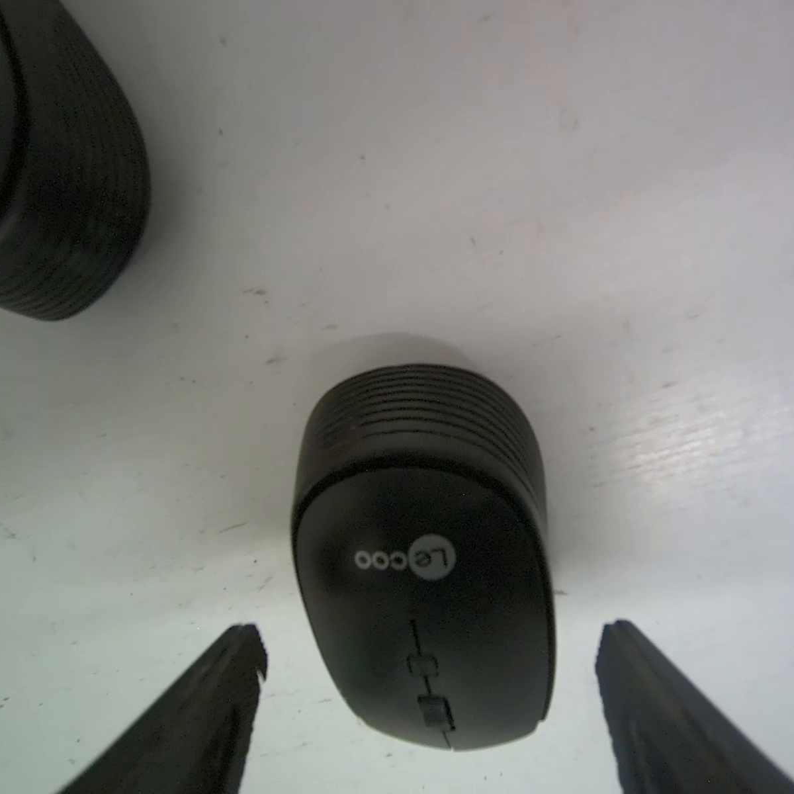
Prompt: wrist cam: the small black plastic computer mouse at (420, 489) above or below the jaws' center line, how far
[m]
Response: up 0.035 m

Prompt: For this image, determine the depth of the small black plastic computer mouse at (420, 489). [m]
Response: 0.084 m

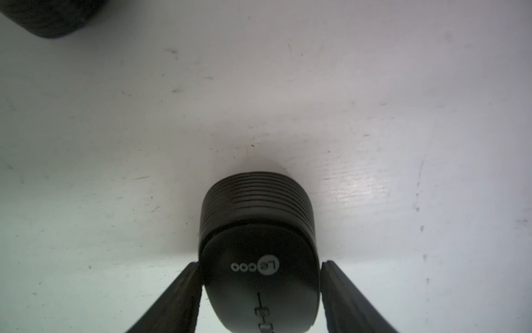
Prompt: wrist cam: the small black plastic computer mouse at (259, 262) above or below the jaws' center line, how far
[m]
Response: up 0.018 m

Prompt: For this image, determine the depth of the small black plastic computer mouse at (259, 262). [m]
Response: 0.079 m

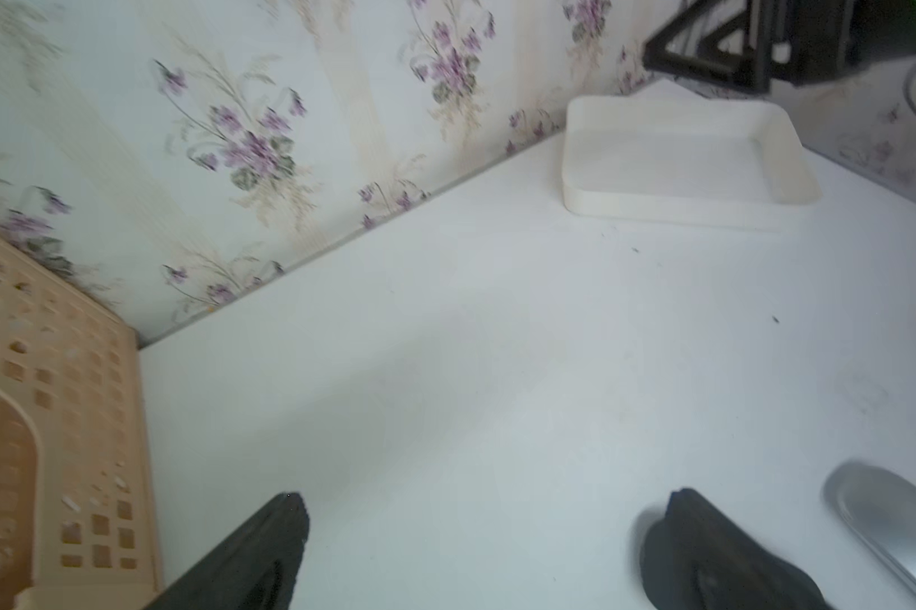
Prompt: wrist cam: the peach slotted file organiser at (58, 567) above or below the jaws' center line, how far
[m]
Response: down 0.140 m

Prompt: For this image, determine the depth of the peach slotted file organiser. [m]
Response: 0.216 m

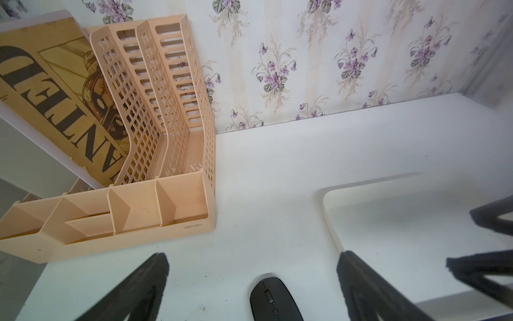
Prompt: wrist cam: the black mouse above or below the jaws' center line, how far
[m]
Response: down 0.186 m

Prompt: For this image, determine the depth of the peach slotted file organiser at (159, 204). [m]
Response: 0.307 m

